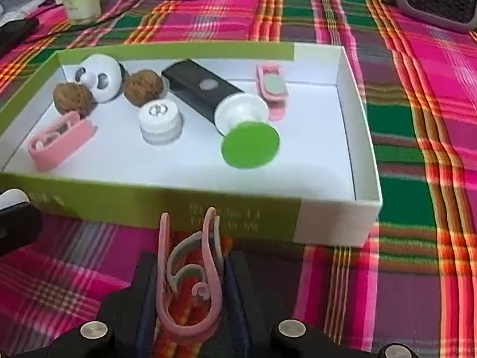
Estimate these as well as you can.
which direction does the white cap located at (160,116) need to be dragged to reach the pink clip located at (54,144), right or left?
Left.
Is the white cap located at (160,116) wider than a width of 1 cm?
Yes.
